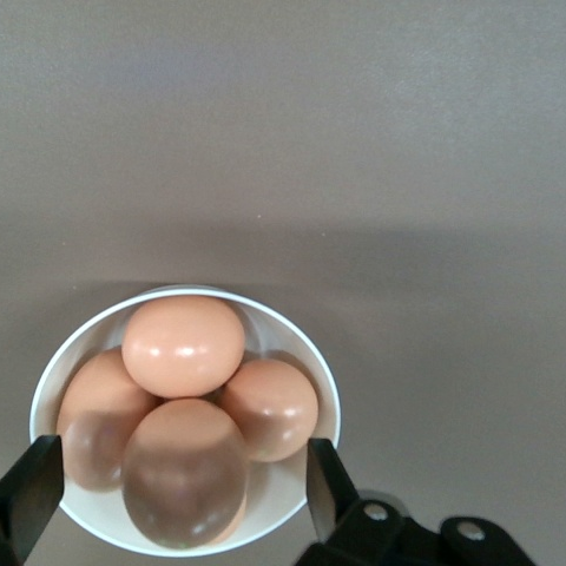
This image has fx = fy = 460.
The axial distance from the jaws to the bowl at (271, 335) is 3.3cm.
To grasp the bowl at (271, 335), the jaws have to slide right.
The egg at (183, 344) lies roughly 3.8cm from the fingertips.
